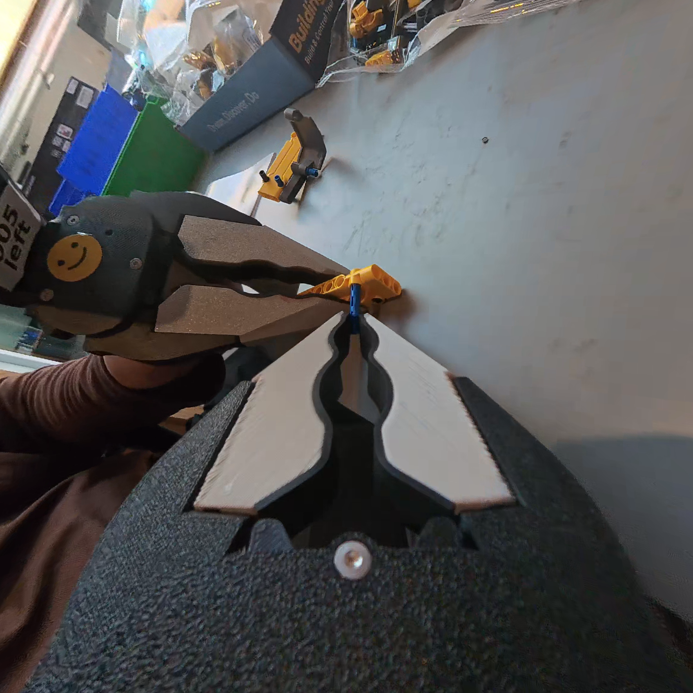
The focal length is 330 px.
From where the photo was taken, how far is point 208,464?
0.07 meters

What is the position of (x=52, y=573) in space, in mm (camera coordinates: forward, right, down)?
(240, -210, 162)

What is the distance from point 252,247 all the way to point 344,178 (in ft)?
0.36

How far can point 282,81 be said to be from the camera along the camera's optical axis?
13.50 inches

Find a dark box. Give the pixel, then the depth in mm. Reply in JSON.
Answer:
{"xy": [269, 63], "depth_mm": 327}

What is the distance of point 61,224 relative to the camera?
0.17 m

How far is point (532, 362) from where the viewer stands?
0.11 metres

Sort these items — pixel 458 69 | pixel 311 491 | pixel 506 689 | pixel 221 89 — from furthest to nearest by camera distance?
pixel 221 89
pixel 458 69
pixel 311 491
pixel 506 689

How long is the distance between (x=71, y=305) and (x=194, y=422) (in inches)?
12.56

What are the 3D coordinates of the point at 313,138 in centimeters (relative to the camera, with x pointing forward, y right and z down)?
(25.7, -2.5, -16.1)

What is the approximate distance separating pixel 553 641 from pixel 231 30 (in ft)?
1.81

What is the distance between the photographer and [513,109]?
0.495 feet

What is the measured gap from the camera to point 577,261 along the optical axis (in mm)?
110

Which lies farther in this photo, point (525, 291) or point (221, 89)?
point (221, 89)

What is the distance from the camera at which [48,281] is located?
0.16m

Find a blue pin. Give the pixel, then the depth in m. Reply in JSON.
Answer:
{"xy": [355, 297], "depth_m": 0.151}

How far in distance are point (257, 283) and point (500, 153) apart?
142 mm

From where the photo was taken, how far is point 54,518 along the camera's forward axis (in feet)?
0.90

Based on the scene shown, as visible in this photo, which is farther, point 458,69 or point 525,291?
point 458,69
